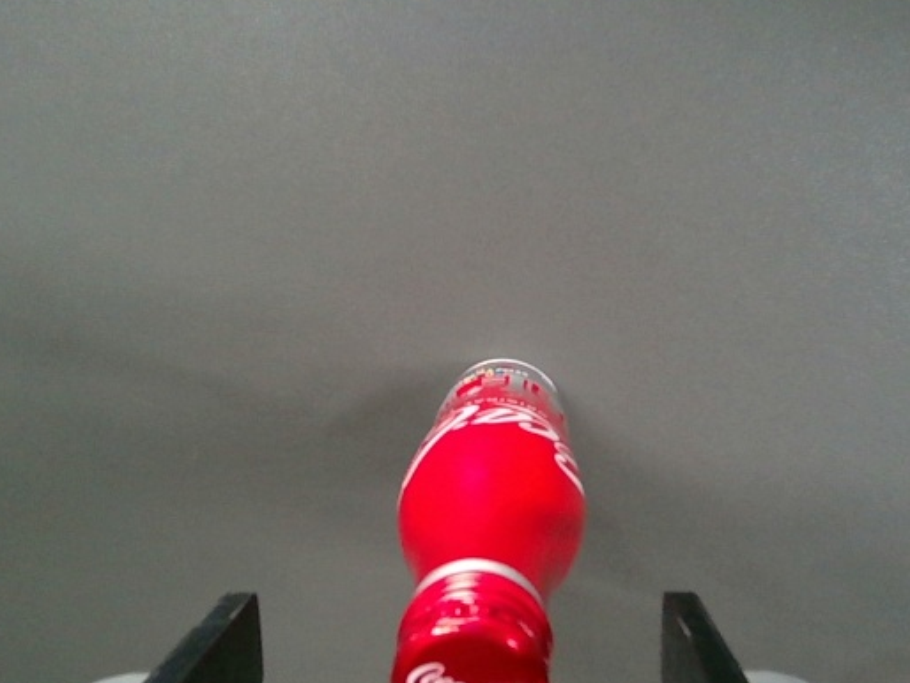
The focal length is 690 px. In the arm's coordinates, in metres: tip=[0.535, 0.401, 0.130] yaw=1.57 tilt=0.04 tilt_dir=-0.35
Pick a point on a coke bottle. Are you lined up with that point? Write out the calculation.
Coke bottle: at (485, 549)
Where the gripper would land: (453, 605)
Offset right in the picture ≈ 0.008 m
Offset up in the picture ≈ 0.011 m
Picture right, in the arm's axes = (cos(yaw), sin(yaw)) = (cos(1.57), sin(1.57)) = (0.001, 1.000)
Picture up, in the arm's axes = (-sin(yaw), cos(yaw)) = (-1.000, 0.001)
Move = offset right * picture right + offset up * picture up = 0.008 * (0.001, 1.000) + 0.011 * (-1.000, 0.001) = (-0.011, 0.008) m
Target = tip + move = (0.535, 0.401) + (-0.011, 0.008) = (0.524, 0.409) m
Length of the move = sqrt((-0.011)^2 + 0.008^2) = 0.014 m
Lined up (within 0.02 m)? 0.014 < 0.02, so yes
